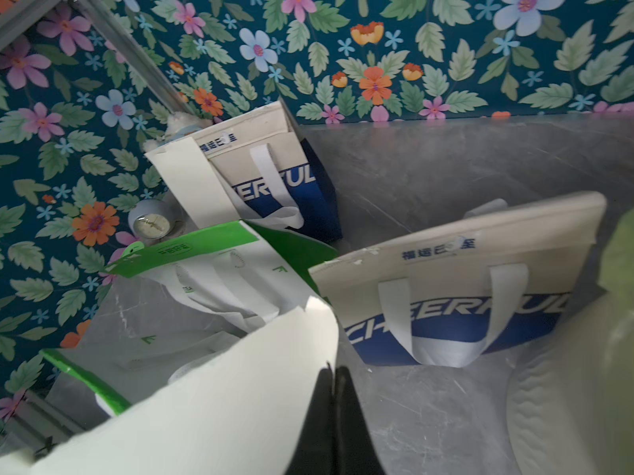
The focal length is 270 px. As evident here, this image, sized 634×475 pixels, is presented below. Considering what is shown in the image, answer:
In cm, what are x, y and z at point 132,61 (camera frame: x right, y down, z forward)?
(-45.7, -40.7, 66.8)

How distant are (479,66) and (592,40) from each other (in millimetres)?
149

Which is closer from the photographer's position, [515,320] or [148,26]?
[515,320]

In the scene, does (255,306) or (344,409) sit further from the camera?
(255,306)

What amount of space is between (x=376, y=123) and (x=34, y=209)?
2.524 feet

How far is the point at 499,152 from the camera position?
1.553 feet

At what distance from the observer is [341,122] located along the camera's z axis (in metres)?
0.67

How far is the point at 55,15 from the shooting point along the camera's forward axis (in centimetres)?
56.5

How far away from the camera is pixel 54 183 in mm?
612

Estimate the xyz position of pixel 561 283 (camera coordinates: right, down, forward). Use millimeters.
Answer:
(192, 34, 203)

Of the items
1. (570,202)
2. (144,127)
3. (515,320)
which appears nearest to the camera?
(570,202)

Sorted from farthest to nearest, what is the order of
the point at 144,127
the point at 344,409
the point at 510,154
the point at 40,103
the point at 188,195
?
1. the point at 144,127
2. the point at 40,103
3. the point at 510,154
4. the point at 188,195
5. the point at 344,409

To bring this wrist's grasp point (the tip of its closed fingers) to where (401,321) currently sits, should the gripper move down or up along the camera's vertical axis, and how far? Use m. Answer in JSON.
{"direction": "down", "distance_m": 0.021}

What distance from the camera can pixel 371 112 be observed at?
0.61 meters

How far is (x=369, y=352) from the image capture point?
29.2cm

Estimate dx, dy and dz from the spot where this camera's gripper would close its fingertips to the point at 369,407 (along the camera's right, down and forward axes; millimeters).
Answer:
(71, 176, 284)

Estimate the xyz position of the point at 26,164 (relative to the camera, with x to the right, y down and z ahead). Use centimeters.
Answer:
(-59.9, -14.1, 57.0)

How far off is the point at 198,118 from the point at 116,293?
468 millimetres

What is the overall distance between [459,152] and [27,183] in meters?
0.88

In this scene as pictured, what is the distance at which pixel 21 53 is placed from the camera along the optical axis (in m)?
0.54

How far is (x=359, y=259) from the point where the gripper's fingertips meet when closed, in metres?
0.11

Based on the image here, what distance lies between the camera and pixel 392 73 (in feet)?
1.71

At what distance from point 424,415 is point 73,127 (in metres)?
0.88

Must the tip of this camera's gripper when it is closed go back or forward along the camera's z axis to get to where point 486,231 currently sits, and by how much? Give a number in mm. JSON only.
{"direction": "forward", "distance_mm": 79}

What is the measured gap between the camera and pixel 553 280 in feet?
0.66

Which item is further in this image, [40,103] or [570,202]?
[40,103]

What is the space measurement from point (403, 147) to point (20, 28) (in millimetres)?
766
